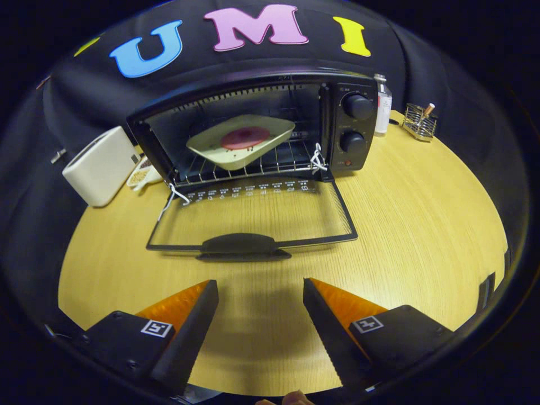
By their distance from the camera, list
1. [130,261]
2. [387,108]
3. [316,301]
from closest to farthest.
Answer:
[316,301]
[130,261]
[387,108]

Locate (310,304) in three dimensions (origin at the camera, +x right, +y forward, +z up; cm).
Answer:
(3.2, 11.8, -8.8)

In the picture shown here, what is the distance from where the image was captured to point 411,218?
21.5cm

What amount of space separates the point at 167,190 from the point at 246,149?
8.22 inches

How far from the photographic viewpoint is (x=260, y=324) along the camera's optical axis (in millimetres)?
155

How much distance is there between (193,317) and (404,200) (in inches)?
12.49

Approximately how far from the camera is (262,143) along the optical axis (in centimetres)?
23.4

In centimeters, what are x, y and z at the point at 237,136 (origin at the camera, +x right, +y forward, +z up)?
(-4.8, 25.8, 11.5)

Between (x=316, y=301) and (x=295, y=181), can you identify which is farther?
(x=295, y=181)

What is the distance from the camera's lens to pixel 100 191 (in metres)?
0.302

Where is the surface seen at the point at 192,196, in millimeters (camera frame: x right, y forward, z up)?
(-137, 305, 13)

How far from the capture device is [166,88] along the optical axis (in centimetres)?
46.5

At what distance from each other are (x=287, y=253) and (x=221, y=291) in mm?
95

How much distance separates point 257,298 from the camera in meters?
0.179

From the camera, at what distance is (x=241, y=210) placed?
0.892ft

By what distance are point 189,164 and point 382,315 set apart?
1.101 feet

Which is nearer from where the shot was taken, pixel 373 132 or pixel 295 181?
pixel 373 132

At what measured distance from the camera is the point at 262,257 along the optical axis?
0.208 meters

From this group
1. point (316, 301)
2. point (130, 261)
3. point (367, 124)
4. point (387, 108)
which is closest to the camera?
point (316, 301)

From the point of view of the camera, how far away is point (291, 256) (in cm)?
21.3

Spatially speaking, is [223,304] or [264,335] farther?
[223,304]

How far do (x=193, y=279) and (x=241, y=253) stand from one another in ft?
0.257

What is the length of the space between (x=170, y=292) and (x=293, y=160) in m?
0.269
